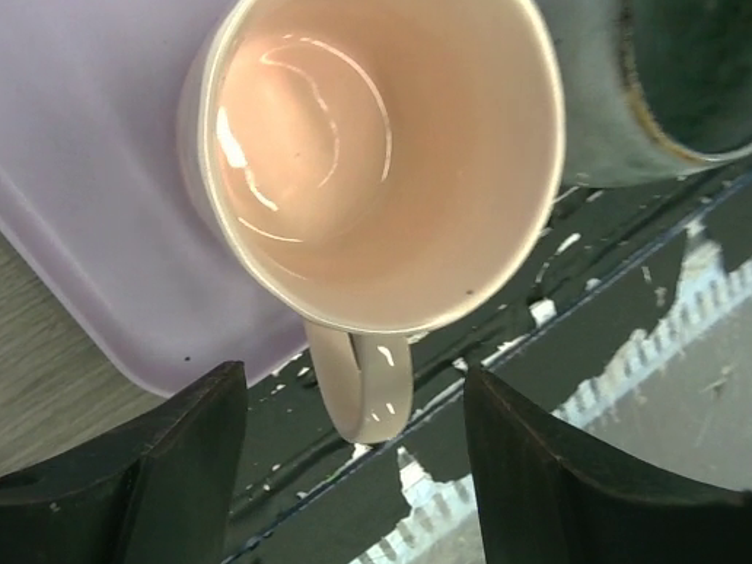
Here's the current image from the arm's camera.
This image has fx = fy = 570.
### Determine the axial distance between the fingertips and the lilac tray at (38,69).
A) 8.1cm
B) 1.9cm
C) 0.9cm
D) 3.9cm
A

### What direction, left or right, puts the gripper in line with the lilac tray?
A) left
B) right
A

